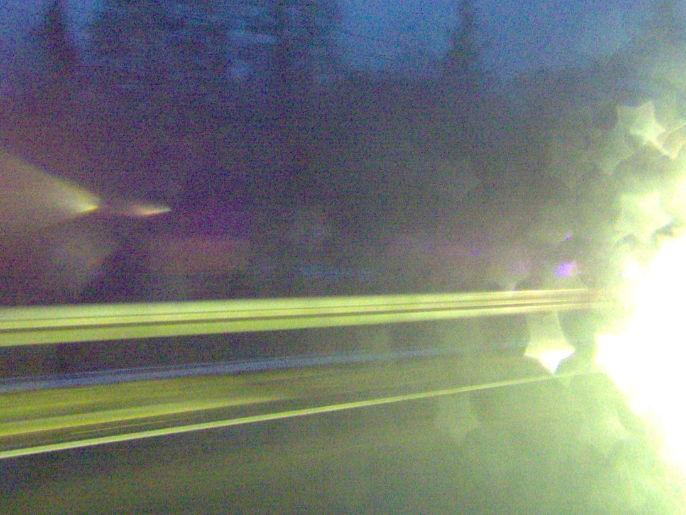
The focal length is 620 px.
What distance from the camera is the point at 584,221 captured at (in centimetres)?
4132

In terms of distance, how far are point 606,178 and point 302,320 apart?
35.1m

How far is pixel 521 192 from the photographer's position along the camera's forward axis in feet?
128

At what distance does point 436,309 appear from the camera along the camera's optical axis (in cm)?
715

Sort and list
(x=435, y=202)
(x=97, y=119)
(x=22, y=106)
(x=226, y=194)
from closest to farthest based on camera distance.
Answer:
1. (x=97, y=119)
2. (x=226, y=194)
3. (x=435, y=202)
4. (x=22, y=106)

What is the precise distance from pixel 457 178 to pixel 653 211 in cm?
1304

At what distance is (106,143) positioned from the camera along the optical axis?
33.5 m

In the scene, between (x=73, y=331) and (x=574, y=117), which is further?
(x=574, y=117)

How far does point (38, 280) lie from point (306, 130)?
2024cm

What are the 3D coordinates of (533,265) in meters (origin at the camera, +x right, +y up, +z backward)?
(15.28, -0.62, -48.96)

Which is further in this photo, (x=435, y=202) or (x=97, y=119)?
(x=435, y=202)

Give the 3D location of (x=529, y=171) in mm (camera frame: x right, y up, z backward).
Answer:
(11865, 5235, -38549)

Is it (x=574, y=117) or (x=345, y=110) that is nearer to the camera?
(x=574, y=117)

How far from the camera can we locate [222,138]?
4213 cm

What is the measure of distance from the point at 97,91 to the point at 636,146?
119 ft

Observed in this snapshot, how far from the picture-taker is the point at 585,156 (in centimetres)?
3698

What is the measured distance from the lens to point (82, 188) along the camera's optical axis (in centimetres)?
4198

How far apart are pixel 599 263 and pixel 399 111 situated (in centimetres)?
1692

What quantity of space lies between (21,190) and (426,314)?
43.1 m

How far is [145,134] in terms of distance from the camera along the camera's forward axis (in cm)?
3841

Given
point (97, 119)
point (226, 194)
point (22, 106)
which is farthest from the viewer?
point (22, 106)

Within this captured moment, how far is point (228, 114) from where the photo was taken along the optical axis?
117ft

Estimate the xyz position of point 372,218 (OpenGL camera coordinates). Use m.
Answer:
(1.93, 2.38, -38.99)
